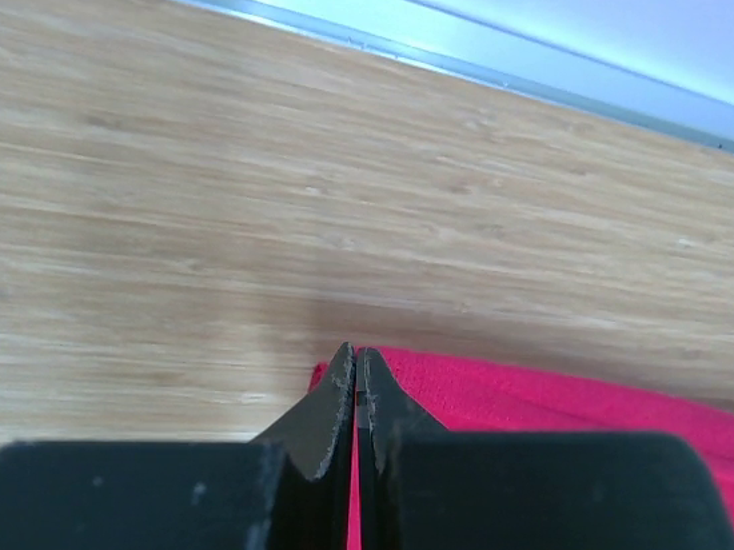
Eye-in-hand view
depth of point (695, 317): 12in
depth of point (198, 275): 8in
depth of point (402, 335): 9in
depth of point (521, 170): 10in
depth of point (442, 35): 10in
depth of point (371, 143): 9in
